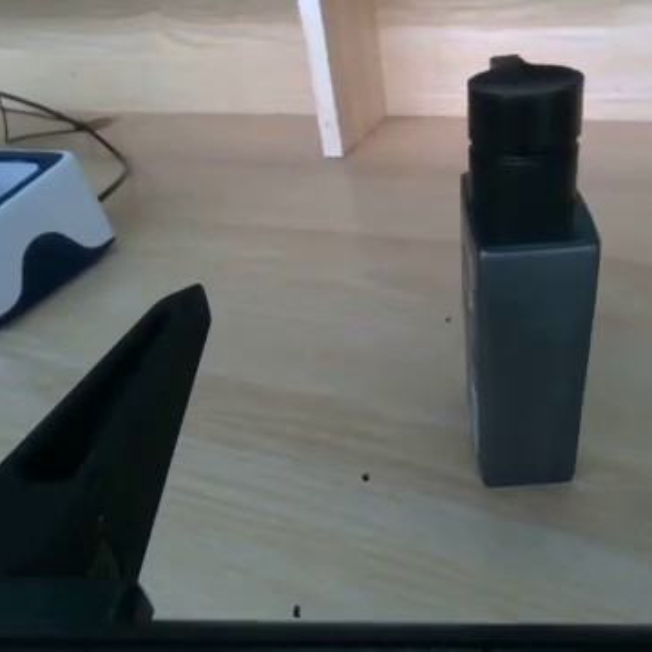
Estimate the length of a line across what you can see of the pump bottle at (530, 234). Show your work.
Physical size ≈ 14.4 cm
Edge pixels: (527, 62), (535, 484)
Size in pixels = √((535 − 527)² + (484 − 62)²) = 422 px
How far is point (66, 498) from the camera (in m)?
0.070
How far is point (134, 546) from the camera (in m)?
0.085
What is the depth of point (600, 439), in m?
0.235
